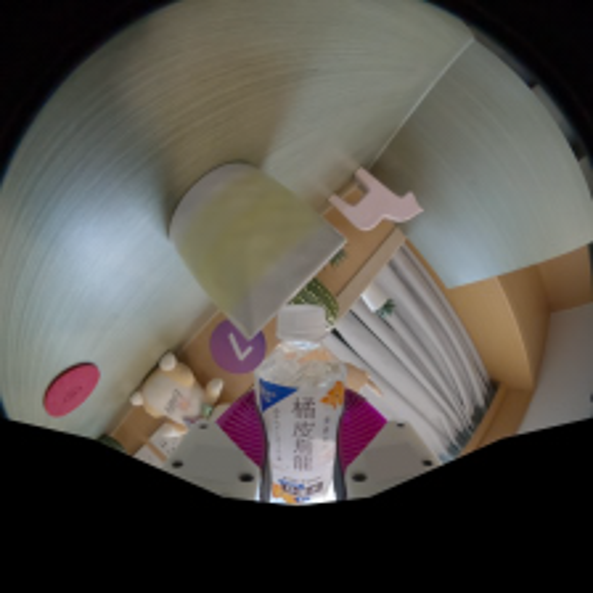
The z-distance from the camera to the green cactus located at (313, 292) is 41.1 cm.
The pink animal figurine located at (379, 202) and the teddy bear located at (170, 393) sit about 53.0 cm from each other.
